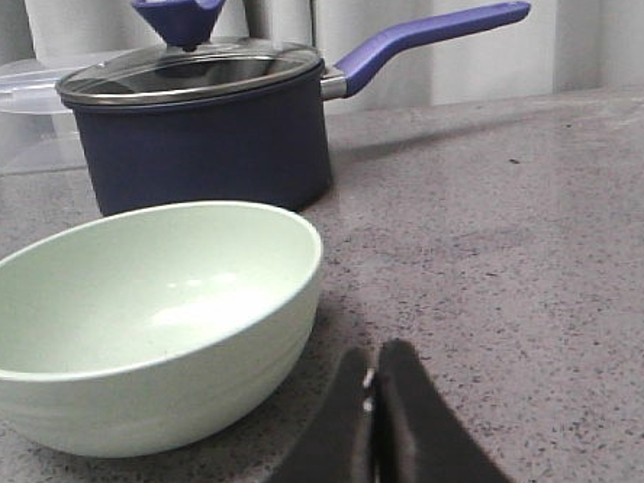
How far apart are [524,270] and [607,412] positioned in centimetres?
11.2

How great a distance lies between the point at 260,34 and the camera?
2.238ft

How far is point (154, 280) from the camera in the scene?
1.104 ft

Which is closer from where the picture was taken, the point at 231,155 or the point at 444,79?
the point at 231,155

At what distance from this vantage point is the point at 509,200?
43.6cm

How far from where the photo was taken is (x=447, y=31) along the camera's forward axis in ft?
1.665

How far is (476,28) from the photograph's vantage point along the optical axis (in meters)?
0.516

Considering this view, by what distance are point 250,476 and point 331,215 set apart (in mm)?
225

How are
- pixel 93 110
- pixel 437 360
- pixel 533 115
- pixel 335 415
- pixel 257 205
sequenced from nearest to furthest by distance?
pixel 335 415, pixel 437 360, pixel 257 205, pixel 93 110, pixel 533 115

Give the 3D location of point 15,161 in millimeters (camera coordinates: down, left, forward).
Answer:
(-67, 253, 612)

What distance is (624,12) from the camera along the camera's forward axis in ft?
2.133

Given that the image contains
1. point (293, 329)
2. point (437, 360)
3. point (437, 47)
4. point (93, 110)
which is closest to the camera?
point (293, 329)

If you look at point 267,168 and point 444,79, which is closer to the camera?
point 267,168

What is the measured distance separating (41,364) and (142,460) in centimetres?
6.5

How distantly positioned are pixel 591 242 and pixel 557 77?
344mm

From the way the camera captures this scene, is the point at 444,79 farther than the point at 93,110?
Yes

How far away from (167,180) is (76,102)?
7.0cm

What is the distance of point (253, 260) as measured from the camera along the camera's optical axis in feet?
1.073

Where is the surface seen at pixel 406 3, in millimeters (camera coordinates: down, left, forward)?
(-224, -80, 661)

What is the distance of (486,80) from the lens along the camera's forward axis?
673 millimetres

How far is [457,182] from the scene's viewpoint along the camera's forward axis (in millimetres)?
476

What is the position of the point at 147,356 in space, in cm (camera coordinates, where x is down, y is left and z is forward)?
(5.0, 7.6, 32.3)

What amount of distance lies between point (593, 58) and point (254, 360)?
1.834 ft
